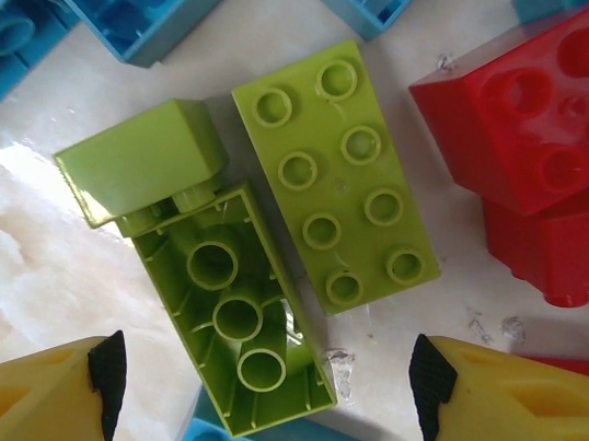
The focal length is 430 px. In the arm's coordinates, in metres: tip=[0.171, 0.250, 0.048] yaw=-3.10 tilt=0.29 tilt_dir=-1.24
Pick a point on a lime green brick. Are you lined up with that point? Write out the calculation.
Lime green brick: at (313, 119)
Spot straight below the gripper: (272, 312)
Error right in the image ≈ 0.010 m
Error up in the image ≈ 0.051 m
Image right, in the arm's axes = (cos(yaw), sin(yaw)) = (cos(-3.10), sin(-3.10)) = (-0.999, -0.042)
Image up, in the arm's axes = (-sin(yaw), cos(yaw)) = (0.042, -0.999)
Move = error right · image right + error up · image up = 0.010 · (-0.999, -0.042) + 0.051 · (0.042, -0.999) = (-0.008, -0.051) m
New position = tip + move = (0.171, 0.250) + (-0.008, -0.051) = (0.163, 0.199) m
Length of the move = √((-0.008)² + (-0.051)²) = 0.052 m
Lined up (within 0.02 m)? 0.052 ≥ 0.02, so no
